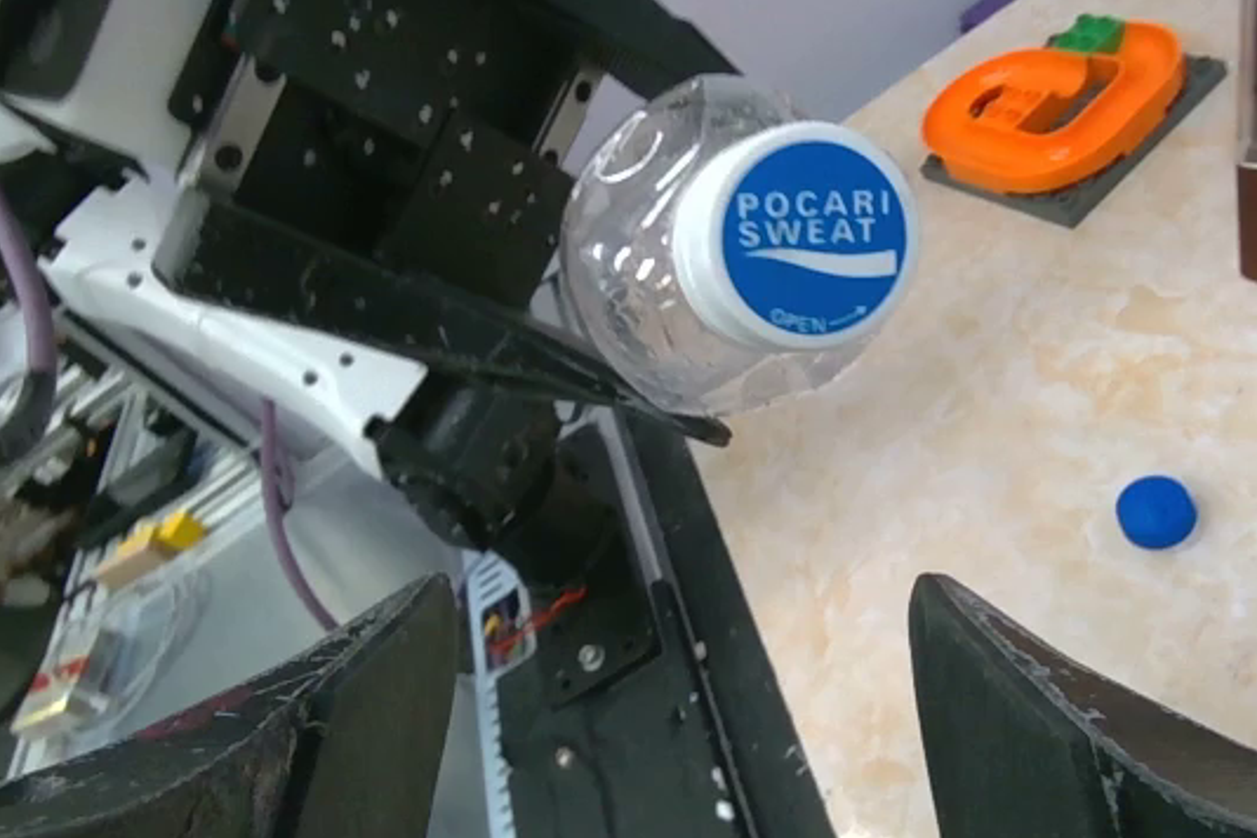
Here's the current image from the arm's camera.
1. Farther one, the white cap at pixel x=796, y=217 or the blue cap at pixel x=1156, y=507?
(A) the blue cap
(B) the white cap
A
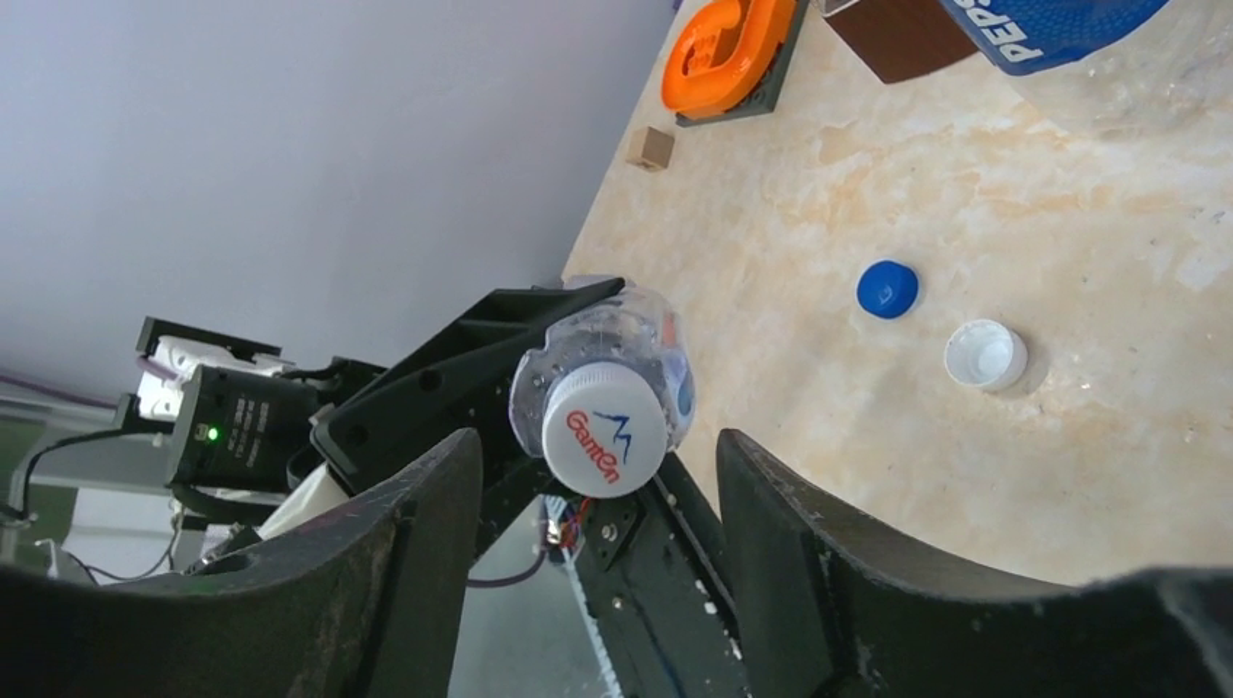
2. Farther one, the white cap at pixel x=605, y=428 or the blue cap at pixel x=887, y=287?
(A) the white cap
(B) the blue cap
B
